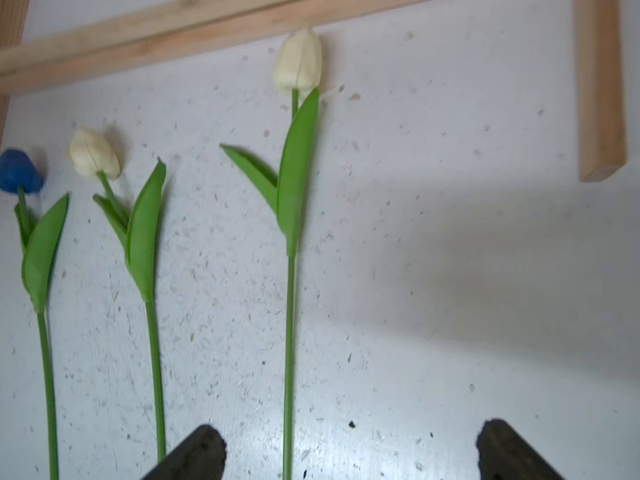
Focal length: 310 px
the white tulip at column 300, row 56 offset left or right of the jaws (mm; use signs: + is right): -36
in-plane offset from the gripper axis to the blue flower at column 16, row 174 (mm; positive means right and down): [-337, -29]
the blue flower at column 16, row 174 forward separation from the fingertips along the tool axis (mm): 253
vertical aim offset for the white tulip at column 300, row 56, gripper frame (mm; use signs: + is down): -117
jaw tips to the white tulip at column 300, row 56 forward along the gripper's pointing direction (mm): 203
